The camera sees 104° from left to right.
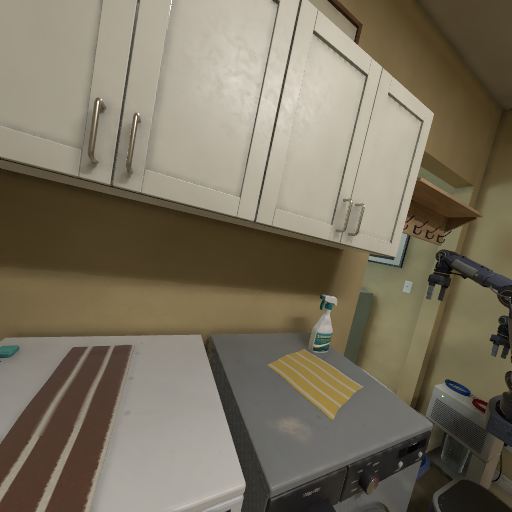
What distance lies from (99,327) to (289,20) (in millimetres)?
1122

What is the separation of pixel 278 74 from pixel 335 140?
0.855 ft

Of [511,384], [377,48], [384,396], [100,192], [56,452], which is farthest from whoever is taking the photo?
[377,48]

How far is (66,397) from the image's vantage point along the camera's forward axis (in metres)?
0.457

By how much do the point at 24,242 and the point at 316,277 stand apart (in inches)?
45.96

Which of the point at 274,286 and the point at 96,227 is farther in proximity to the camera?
the point at 274,286

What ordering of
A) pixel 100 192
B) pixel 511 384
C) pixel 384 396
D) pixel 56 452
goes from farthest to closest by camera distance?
pixel 511 384
pixel 384 396
pixel 100 192
pixel 56 452

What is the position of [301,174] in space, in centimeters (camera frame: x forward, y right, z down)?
(63.1, 14.4, -25.8)

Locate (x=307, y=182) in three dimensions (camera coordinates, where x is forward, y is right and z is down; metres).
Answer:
(0.645, 0.167, -0.238)

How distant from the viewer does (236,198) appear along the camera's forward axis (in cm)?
55.0

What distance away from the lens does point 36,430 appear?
38.1 cm

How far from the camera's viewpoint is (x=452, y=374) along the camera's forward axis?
1.655 metres

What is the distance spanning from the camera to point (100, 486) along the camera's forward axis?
33.0 cm

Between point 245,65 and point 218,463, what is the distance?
91.4 centimetres

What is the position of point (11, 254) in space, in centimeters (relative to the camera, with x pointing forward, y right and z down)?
(60.3, -73.9, -0.5)

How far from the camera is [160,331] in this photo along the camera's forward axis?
81.4cm

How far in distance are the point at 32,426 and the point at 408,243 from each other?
8.866 feet

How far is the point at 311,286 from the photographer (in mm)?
1103

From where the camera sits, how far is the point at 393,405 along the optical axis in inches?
26.56

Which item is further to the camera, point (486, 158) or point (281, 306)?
point (486, 158)

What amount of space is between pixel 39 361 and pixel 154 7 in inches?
35.75

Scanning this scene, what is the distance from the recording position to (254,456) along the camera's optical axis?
43.7 centimetres

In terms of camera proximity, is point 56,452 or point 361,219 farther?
point 361,219
